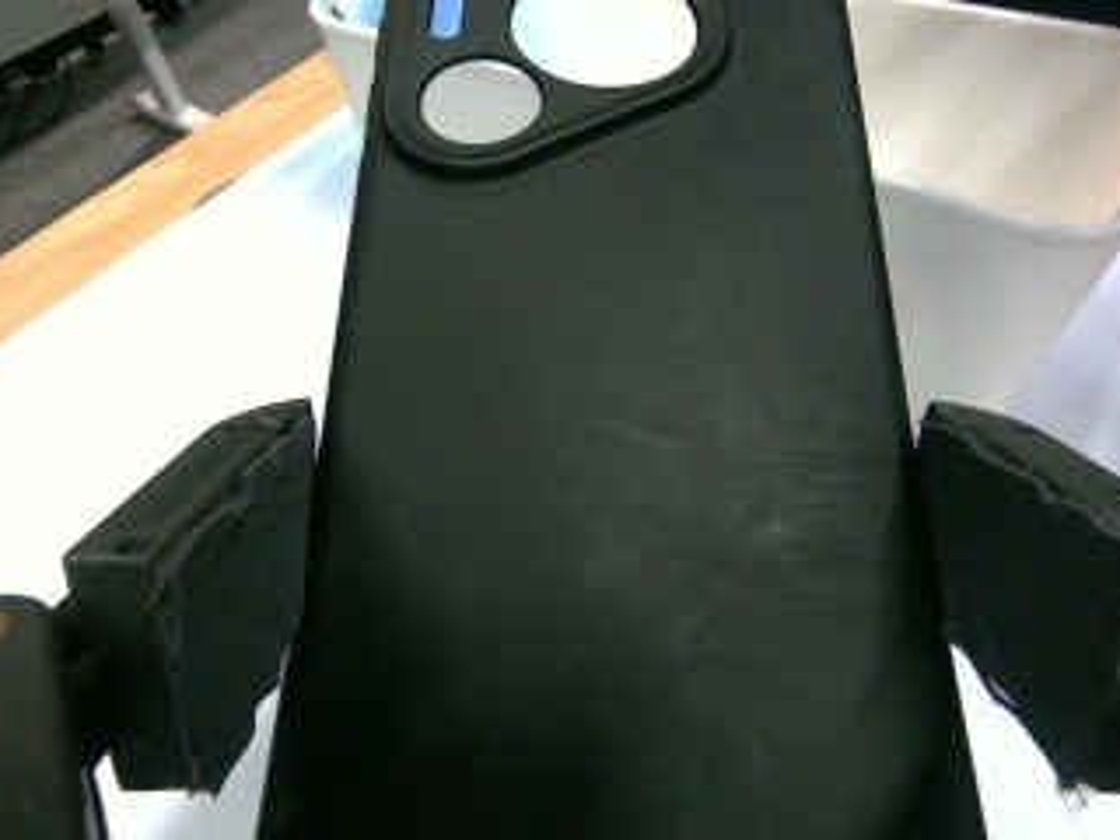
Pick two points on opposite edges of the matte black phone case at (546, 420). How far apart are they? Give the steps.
True size ≈ 6.7 cm
Endpoints: (327, 420), (904, 420)
Size in pixels = 904 − 327 = 577 px
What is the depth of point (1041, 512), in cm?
6.9
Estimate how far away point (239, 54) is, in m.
1.858
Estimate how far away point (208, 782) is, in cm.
6.7
